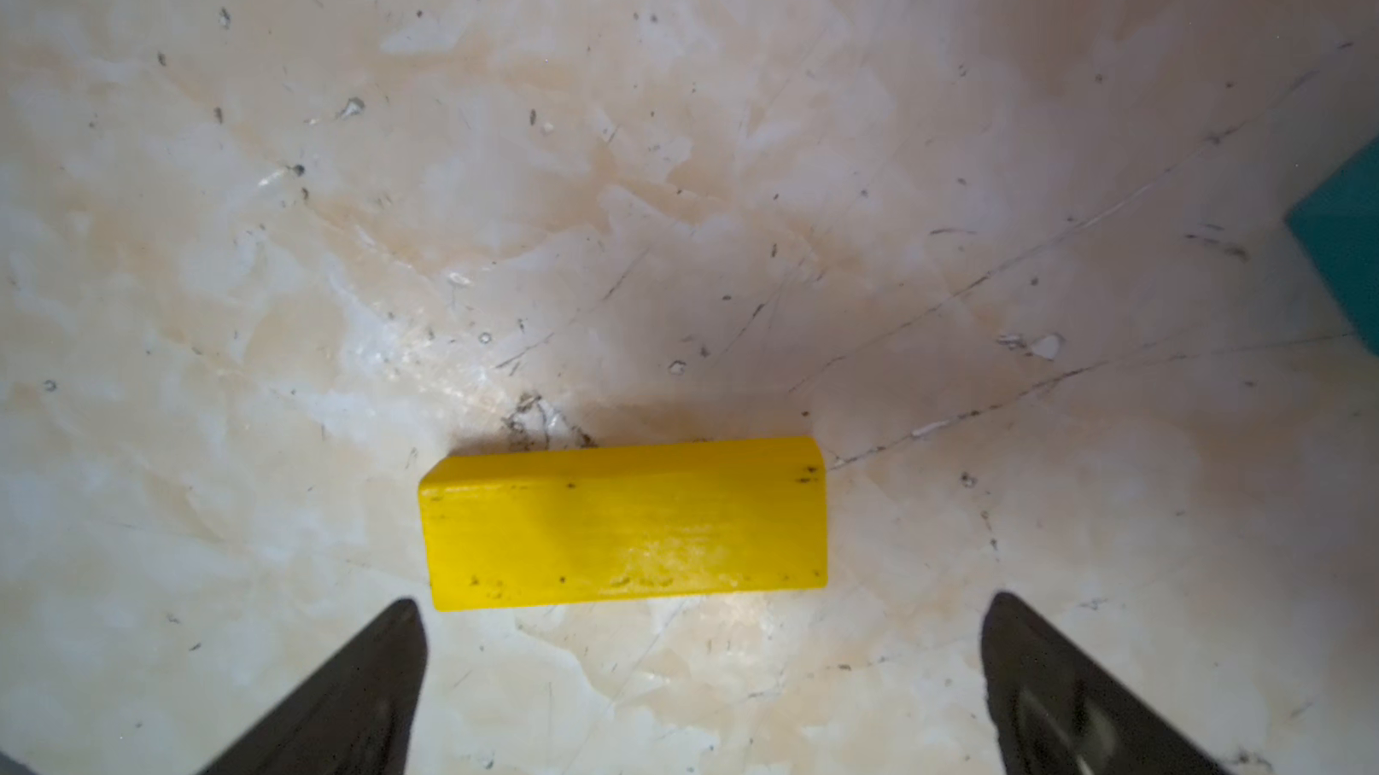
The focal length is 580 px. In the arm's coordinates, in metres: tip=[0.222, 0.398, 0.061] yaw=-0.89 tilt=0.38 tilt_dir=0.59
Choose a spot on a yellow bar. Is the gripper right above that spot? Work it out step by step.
Yellow bar: pixel (598, 524)
Spot straight below the gripper: (693, 541)
Gap right in the image ~ -0.022 m
Gap up in the image ~ 0.003 m
Image right, in the arm's axes = (cos(yaw), sin(yaw)) = (cos(-0.89), sin(-0.89)) = (0.629, -0.777)
Image up, in the arm's axes = (-sin(yaw), cos(yaw)) = (0.777, 0.629)
Move = gap right * image right + gap up * image up = -0.022 * (0.629, -0.777) + 0.003 * (0.777, 0.629) = (-0.012, 0.019) m
Goal = tip + move = (0.222, 0.398) + (-0.012, 0.019) = (0.210, 0.417) m
Distance to move = sqrt((-0.012)**2 + 0.019**2) = 0.022 m
Lined up (within 0.02 m)? 0.022 >= 0.02, so no
